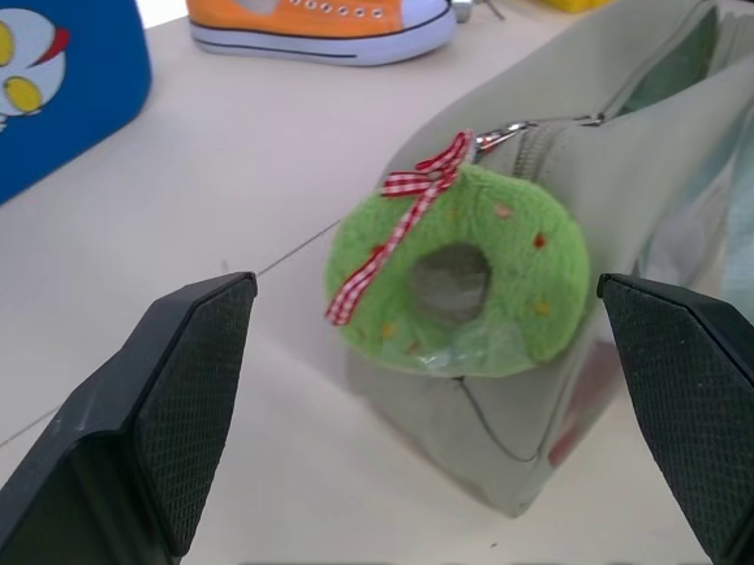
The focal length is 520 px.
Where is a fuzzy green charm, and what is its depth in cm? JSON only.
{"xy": [531, 245], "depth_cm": 12.4}
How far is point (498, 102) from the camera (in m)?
0.168
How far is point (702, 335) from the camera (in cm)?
7.3
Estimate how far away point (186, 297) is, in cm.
8.1
